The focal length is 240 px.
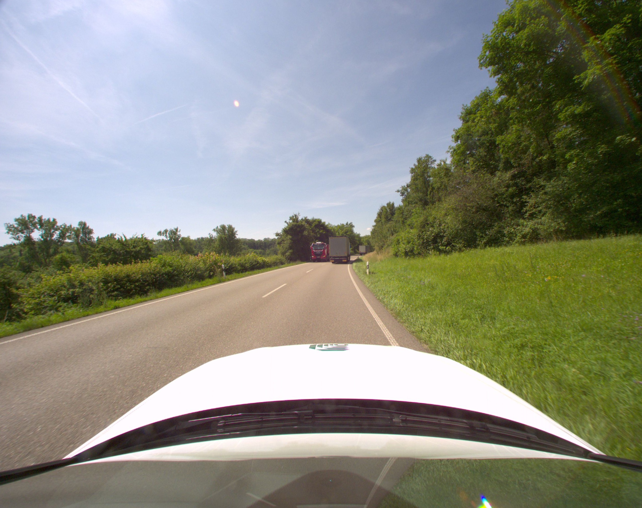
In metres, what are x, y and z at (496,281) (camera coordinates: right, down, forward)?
(5.77, 0.95, 8.09)

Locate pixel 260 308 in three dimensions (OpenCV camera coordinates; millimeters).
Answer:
(-1878, 1583, 6897)

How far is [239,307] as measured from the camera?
23.4ft

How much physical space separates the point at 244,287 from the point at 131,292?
4.67m

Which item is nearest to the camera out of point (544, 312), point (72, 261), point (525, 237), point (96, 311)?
point (544, 312)

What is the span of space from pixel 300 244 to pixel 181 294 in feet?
120

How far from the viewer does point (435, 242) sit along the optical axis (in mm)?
20466

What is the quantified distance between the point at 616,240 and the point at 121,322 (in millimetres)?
17418

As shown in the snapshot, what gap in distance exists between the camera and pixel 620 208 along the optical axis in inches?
404

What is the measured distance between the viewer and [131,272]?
10979 millimetres

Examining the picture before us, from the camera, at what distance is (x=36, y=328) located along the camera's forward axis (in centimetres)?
544

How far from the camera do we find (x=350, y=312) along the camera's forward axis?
245 inches

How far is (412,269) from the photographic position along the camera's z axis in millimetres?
14676

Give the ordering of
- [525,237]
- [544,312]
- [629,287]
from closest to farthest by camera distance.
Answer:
[544,312]
[629,287]
[525,237]

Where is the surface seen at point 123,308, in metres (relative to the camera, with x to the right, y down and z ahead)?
(-6.16, 1.68, 7.33)

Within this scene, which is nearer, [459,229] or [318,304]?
[318,304]

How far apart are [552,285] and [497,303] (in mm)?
1400

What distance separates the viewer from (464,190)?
1649cm

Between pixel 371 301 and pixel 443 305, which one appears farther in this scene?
pixel 371 301

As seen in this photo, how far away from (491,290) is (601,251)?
6.45 meters

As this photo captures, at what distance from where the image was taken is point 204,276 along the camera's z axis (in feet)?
54.7

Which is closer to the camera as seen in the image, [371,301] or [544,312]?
[544,312]

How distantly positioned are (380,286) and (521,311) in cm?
519
